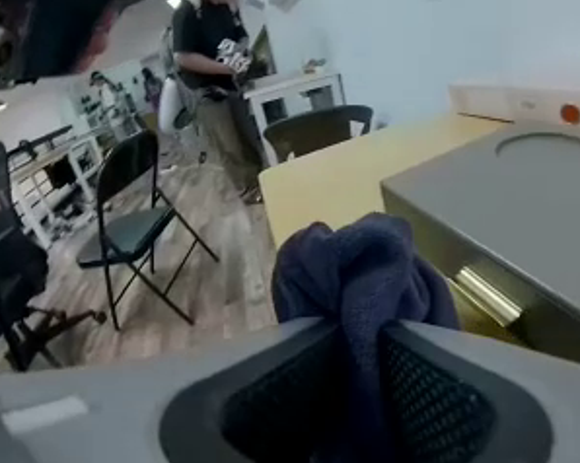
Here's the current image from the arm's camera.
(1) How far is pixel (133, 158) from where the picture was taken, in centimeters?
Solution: ~119.6 cm
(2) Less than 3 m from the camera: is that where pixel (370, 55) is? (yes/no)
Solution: Yes
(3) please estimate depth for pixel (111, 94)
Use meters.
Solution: ~3.751 m
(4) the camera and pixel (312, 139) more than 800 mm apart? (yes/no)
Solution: Yes
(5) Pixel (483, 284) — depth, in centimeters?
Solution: ~13.1 cm
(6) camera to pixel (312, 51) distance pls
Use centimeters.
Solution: ~196.3 cm
